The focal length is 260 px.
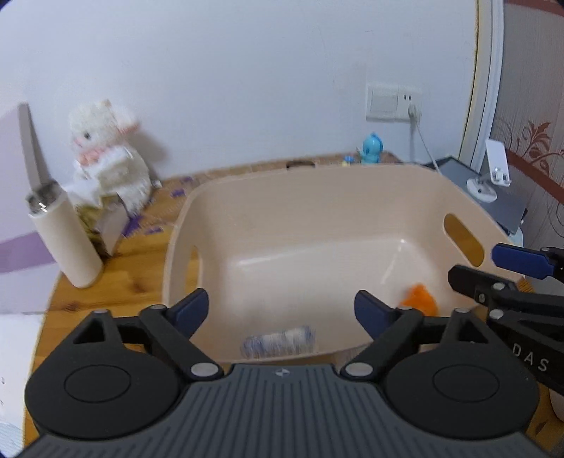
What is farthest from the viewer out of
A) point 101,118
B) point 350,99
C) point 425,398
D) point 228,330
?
point 350,99

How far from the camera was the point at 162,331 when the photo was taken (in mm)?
77

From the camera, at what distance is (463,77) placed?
0.539 meters

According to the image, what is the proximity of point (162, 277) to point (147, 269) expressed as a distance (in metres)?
0.032

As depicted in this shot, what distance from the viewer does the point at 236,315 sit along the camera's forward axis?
280mm

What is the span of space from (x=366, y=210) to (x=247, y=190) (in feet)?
0.497

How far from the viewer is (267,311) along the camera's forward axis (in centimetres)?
28.4

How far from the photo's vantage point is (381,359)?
0.064 metres

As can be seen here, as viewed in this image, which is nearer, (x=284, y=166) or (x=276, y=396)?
(x=276, y=396)

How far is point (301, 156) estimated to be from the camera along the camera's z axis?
602 millimetres

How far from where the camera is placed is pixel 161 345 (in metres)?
0.069

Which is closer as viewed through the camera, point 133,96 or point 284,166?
point 133,96

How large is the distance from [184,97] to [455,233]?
56.1cm

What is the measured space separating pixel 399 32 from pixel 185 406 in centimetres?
70.9

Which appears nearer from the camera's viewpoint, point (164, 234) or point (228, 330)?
point (228, 330)

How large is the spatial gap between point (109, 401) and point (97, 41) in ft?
1.931

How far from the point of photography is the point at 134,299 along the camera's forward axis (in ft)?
0.962

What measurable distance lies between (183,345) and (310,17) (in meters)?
0.577

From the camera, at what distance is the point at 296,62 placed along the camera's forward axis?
0.461 meters

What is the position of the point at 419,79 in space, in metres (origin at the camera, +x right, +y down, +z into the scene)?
(0.353, -0.390, 0.530)

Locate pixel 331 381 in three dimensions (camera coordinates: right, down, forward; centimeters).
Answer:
(1.2, 3.7, 5.6)

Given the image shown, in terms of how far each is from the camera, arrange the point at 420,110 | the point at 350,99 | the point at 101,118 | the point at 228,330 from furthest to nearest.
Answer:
the point at 420,110 > the point at 350,99 > the point at 101,118 > the point at 228,330

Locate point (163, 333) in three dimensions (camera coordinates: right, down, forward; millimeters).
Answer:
(-40, 34, 76)
